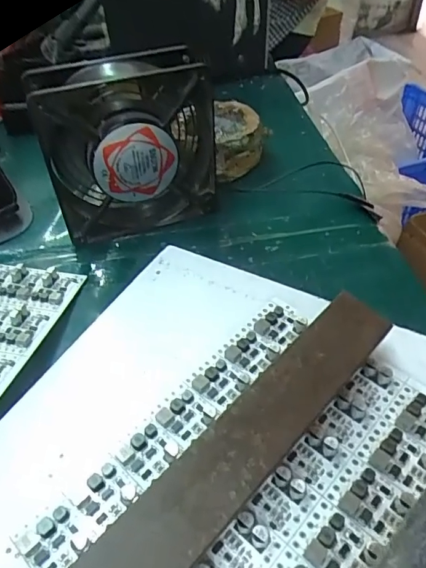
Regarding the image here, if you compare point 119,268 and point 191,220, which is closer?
point 119,268

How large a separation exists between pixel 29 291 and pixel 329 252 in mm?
216

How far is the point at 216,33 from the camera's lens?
52.7 centimetres

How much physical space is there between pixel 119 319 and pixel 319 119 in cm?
60.8

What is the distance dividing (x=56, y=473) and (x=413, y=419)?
160 millimetres

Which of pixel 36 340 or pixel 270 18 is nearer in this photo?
pixel 36 340

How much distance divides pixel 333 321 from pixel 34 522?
0.511 feet

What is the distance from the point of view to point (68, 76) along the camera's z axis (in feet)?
1.000

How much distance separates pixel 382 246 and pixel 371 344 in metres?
0.151

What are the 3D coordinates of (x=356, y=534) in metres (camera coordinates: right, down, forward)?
(0.055, 0.097, 0.177)

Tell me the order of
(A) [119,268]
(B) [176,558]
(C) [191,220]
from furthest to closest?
1. (C) [191,220]
2. (A) [119,268]
3. (B) [176,558]

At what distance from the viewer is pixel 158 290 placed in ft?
0.903

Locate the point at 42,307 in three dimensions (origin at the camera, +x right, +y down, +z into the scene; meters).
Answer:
(-0.113, 0.015, 0.301)

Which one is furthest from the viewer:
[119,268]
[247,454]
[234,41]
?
[234,41]

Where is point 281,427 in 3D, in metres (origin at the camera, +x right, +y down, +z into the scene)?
(0.028, 0.059, 0.187)

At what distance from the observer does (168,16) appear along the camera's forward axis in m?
0.528

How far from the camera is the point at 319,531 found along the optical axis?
0.577ft

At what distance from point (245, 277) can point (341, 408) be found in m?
0.100

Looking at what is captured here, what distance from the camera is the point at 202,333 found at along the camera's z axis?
24.8 cm

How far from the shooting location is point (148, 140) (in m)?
0.315

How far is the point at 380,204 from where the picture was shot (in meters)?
0.763

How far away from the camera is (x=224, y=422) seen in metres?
0.186

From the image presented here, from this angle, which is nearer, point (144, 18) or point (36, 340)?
point (36, 340)
